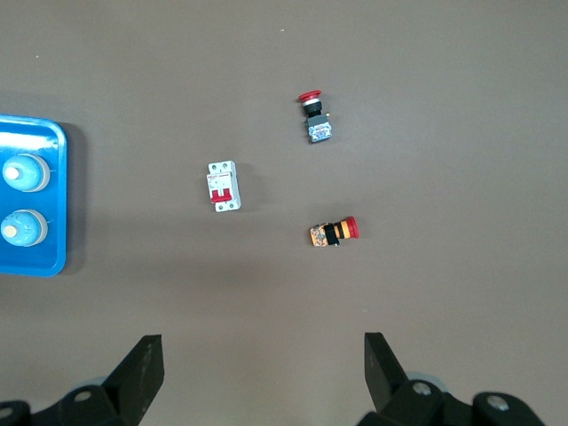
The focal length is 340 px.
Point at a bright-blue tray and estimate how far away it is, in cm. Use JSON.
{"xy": [24, 135], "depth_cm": 57.6}
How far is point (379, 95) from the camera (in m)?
0.562
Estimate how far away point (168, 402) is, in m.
0.642
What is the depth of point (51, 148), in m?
0.578
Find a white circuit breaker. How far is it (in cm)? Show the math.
Position in the image: (224, 194)
Edge pixels: (220, 162), (226, 210)
Span in the image = √((226 − 220)² + (210 − 162)²) = 48 px
Actual span ≈ 7.5 cm
Depth = focal length × actual span ÷ span in the image = 340 × 7.5 ÷ 48 = 53.1 cm
